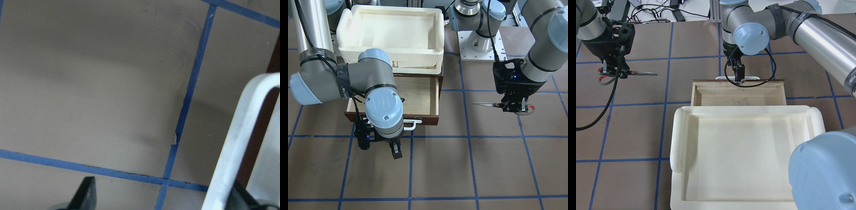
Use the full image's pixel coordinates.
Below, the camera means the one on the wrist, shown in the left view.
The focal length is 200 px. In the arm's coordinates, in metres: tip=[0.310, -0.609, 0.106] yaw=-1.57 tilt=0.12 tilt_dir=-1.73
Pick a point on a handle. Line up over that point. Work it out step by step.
Handle: pixel (245, 144)
Going straight down, the gripper lands at: (140, 141)
Error right in the image: about 0.060 m
Error up in the image: about 0.032 m
Image right, in the arm's axes = (cos(yaw), sin(yaw)) = (cos(-1.57), sin(-1.57)) = (0.001, -1.000)
Image up, in the arm's axes = (-sin(yaw), cos(yaw)) = (1.000, 0.001)
Move = error right * image right + error up * image up = 0.060 * (0.001, -1.000) + 0.032 * (1.000, 0.001) = (0.032, -0.060) m
New position = tip + move = (0.310, -0.609) + (0.032, -0.060) = (0.342, -0.669) m
Distance to move = sqrt(0.032^2 + (-0.060)^2) = 0.068 m
Lined up before the move (within 0.02 m)? 0.068 >= 0.02, so no
